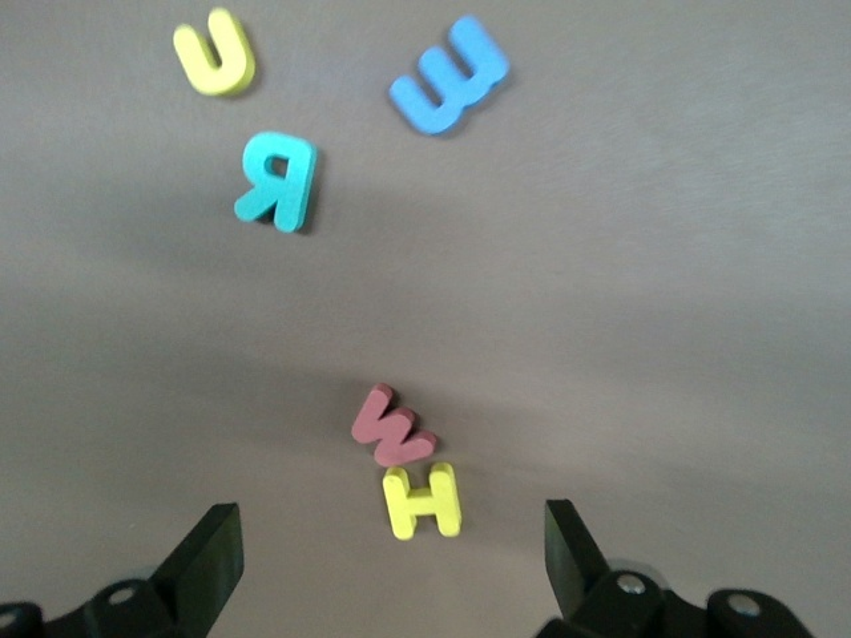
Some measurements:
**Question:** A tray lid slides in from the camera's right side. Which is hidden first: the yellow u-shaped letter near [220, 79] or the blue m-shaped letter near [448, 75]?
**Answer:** The blue m-shaped letter

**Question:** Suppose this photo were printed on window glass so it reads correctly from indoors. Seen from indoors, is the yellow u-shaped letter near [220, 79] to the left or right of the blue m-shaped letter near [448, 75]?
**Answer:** Left

